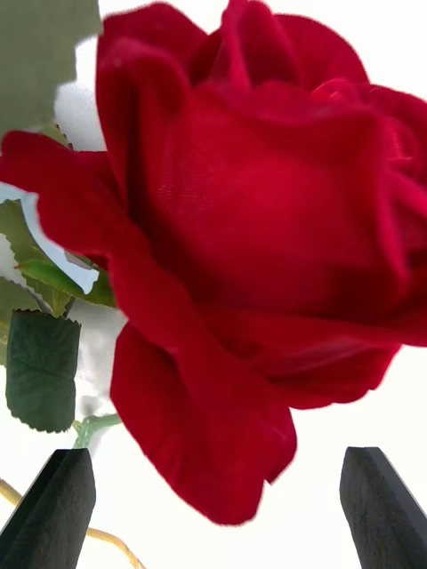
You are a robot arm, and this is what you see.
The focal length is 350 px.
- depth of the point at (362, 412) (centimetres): 12.2
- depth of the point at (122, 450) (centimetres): 15.0
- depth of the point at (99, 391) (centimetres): 13.9
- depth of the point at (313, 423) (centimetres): 12.7
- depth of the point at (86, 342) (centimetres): 13.1
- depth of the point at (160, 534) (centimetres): 16.8
